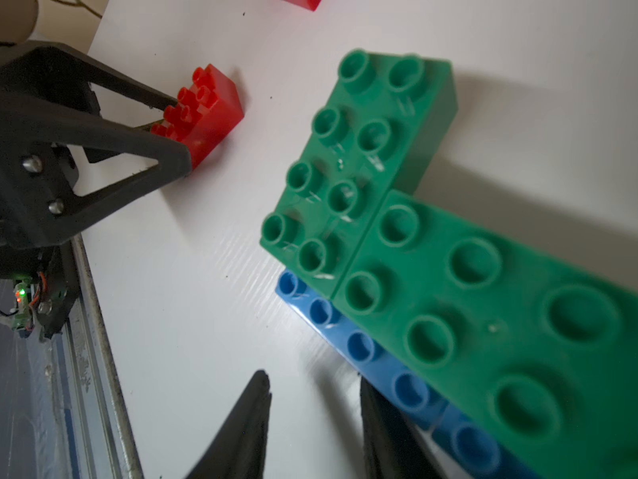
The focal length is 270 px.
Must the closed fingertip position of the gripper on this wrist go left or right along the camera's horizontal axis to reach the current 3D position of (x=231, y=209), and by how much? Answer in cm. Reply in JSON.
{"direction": "left", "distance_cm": 4.6}

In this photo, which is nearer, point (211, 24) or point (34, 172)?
point (34, 172)

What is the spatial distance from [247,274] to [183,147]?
3.23 inches

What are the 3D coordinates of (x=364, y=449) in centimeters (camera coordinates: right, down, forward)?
(1.6, 6.8, 9.5)

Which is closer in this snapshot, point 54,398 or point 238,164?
point 238,164

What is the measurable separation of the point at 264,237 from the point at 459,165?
2.74 inches

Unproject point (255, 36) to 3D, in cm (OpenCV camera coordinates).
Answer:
(-4.0, -11.7, 16.2)

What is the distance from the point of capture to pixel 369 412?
0.264 ft

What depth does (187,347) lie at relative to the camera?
149mm

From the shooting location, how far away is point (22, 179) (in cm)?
11.4

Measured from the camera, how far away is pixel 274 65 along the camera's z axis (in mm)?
148

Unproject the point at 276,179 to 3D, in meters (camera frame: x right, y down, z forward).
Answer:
(-0.021, -0.029, 0.134)

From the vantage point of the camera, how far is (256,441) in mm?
79

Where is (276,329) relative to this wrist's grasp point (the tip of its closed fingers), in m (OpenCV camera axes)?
(-0.016, -0.012, 0.025)

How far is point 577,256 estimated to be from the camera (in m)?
0.08

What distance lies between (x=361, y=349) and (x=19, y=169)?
0.16 meters

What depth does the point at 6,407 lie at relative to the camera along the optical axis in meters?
0.28

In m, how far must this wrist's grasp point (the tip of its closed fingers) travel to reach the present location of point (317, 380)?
0.01

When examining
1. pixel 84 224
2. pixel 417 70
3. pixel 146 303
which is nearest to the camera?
pixel 417 70

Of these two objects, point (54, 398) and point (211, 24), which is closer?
point (211, 24)

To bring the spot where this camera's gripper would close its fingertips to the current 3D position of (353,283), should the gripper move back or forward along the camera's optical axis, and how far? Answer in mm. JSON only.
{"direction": "back", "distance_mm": 31}

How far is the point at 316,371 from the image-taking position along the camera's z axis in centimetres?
10.9

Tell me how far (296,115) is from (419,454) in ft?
0.43

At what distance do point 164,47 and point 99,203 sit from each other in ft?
0.54

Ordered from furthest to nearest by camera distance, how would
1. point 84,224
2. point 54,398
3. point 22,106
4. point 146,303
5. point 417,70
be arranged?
point 54,398 → point 146,303 → point 84,224 → point 22,106 → point 417,70

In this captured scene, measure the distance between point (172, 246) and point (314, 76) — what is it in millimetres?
129

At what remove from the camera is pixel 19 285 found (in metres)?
0.27
